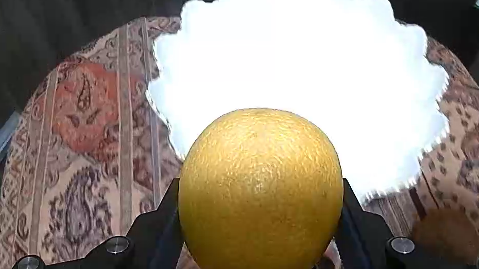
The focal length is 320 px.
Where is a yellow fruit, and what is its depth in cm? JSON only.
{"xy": [261, 178], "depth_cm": 8.3}
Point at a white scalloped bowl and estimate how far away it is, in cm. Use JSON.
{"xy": [321, 53], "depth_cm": 36.4}
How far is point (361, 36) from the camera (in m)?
0.350
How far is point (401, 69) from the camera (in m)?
0.318
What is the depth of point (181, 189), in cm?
9.3
